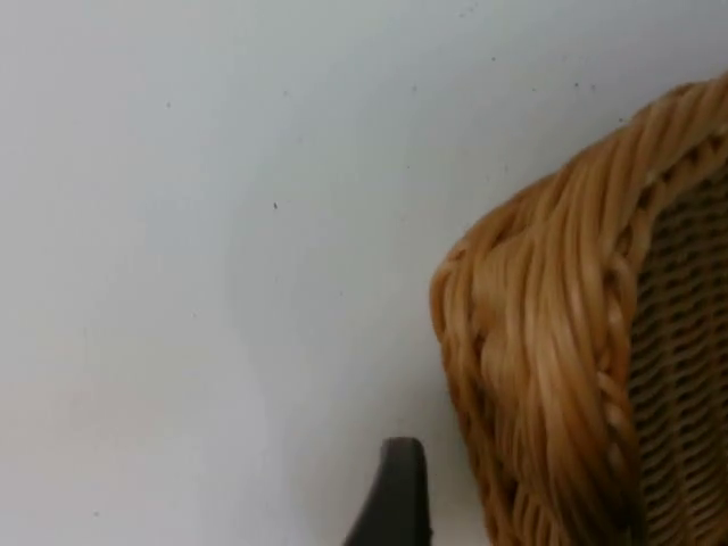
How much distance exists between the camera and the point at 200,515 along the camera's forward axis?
5.80 inches

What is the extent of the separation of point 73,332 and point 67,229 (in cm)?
1.9

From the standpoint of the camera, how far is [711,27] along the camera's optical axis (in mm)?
219

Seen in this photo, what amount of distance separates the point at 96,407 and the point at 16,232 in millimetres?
36

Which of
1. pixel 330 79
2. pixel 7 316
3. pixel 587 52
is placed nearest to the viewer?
pixel 7 316

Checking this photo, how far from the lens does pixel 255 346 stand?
15.0 centimetres

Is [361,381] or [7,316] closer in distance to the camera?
[7,316]

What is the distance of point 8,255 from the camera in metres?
0.124

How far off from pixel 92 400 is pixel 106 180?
0.042m

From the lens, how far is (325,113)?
0.509ft

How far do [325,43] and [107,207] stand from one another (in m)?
0.059

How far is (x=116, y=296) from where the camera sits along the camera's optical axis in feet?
0.441

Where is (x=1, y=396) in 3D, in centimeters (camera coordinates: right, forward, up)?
(-6.5, 12.6, -2.0)

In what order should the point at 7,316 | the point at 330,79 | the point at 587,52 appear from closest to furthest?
the point at 7,316
the point at 330,79
the point at 587,52

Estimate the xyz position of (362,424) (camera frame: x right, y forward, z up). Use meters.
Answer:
(-0.001, 0.167, -0.033)

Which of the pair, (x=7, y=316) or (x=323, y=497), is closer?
(x=7, y=316)

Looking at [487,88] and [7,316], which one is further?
[487,88]

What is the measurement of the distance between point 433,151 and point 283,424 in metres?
0.075

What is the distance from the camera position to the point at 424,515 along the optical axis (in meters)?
0.089

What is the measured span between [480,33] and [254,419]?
10.9 centimetres

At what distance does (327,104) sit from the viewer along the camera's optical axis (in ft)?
0.509

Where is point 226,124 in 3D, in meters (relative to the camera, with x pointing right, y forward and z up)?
(-0.029, 0.143, 0.033)

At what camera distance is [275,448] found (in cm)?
15.5
